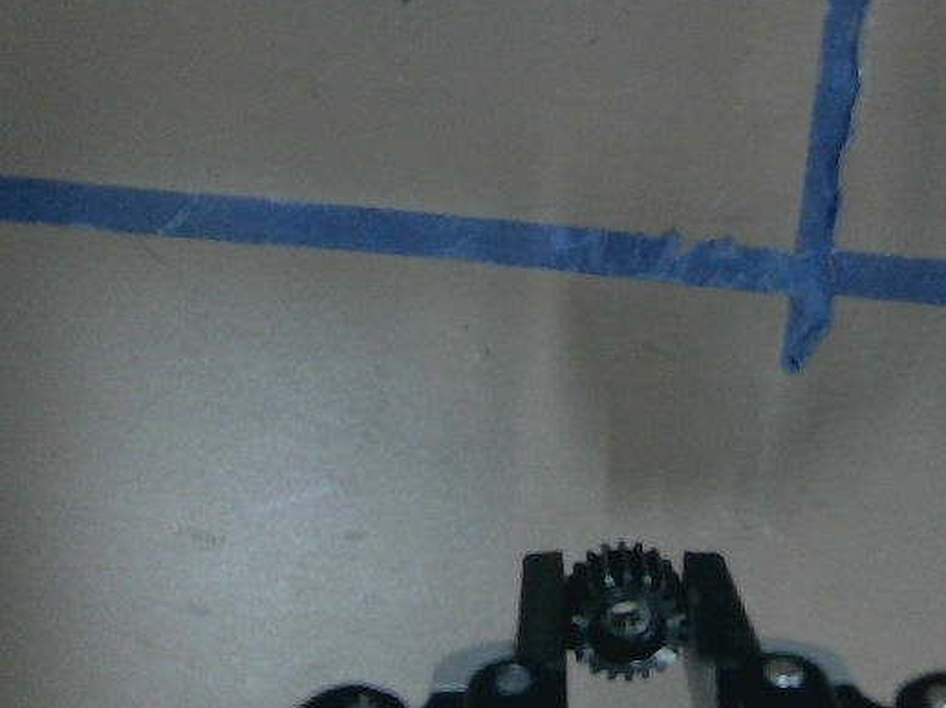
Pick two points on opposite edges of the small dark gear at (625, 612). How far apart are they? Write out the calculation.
Physical span ≈ 2.3 cm
Edge pixels: (621, 544), (630, 679)
Apparent span = sqrt((630 - 621)^2 + (679 - 544)^2) = 135 px
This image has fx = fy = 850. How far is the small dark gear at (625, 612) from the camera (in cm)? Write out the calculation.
Distance from the camera = focal length * physical span / apparent span = 850 * 2.3 / 135 = 14.5 cm
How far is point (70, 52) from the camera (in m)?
0.18
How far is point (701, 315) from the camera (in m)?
0.19
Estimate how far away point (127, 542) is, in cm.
19.5
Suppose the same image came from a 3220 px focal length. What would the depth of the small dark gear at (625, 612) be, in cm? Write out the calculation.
Distance from the camera = focal length * physical span / apparent span = 3220 * 2.3 / 135 = 54.9 cm
